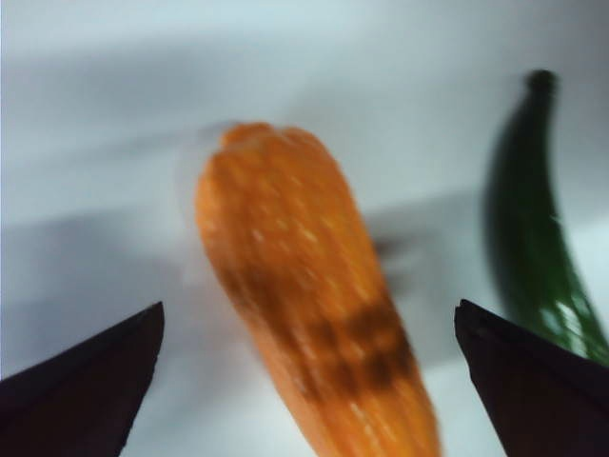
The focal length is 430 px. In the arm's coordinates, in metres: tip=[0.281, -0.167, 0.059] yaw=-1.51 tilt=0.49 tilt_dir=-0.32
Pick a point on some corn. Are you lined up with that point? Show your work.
Corn: at (304, 314)
Where the gripper would land: (311, 316)
Gap right in the image ~ -0.003 m
Gap up in the image ~ 0.001 m
Image right, in the arm's axes = (cos(yaw), sin(yaw)) = (cos(-1.51), sin(-1.51)) = (0.061, -0.998)
Image up, in the arm's axes = (-sin(yaw), cos(yaw)) = (0.998, 0.061)
Move = gap right * image right + gap up * image up = -0.003 * (0.061, -0.998) + 0.001 * (0.998, 0.061) = (0.001, 0.003) m
Goal = tip + move = (0.281, -0.167) + (0.001, 0.003) = (0.282, -0.164) m
Distance to move = sqrt(0.001**2 + 0.003**2) = 0.003 m
Lined up (within 0.02 m)? 0.003 < 0.02, so yes
